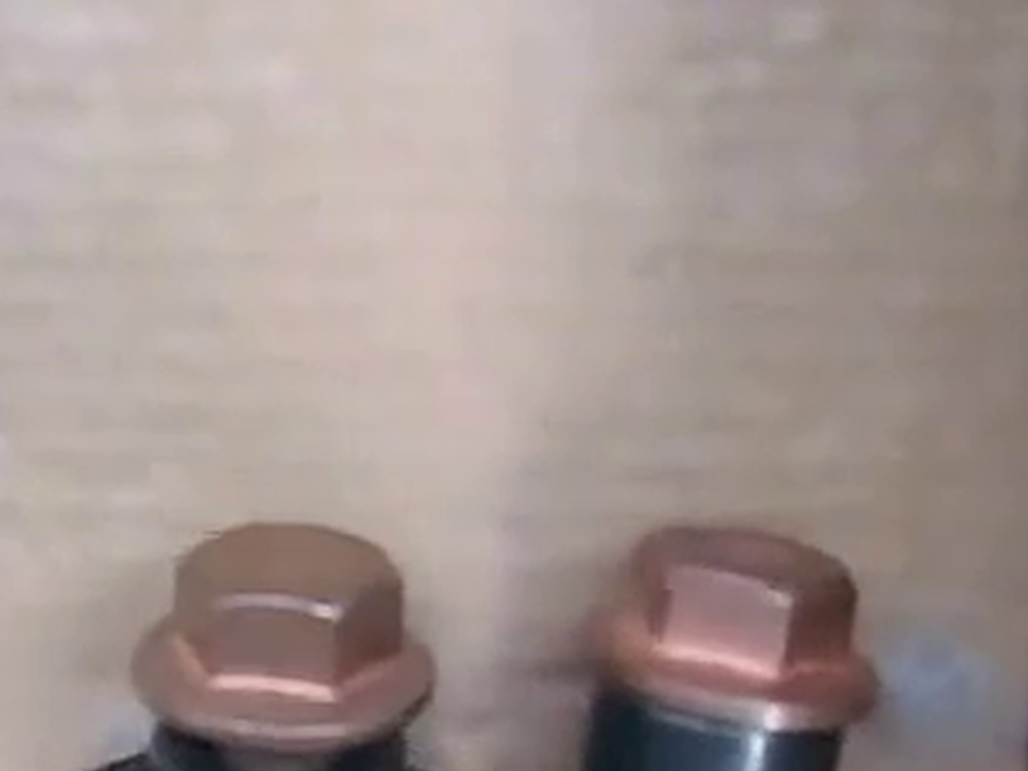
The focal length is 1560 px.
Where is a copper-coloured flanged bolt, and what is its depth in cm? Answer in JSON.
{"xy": [282, 652], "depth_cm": 10.6}
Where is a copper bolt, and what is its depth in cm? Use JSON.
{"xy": [731, 621], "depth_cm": 11.3}
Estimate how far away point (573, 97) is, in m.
0.123
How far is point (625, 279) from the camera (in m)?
0.127
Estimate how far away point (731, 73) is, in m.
0.123
